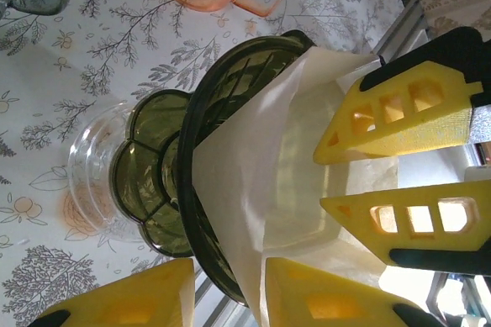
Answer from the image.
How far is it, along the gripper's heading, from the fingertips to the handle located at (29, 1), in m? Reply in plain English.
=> Moving straight along its axis, the tool tip reaches the level of the handle located at (29, 1) after 0.158m.
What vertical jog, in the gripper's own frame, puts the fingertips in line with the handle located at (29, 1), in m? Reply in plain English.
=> The up/down move of the end effector in its own frame that lines it up with the handle located at (29, 1) is 0.069m up.
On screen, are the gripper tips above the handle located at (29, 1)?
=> No.
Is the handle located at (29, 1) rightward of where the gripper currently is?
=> No
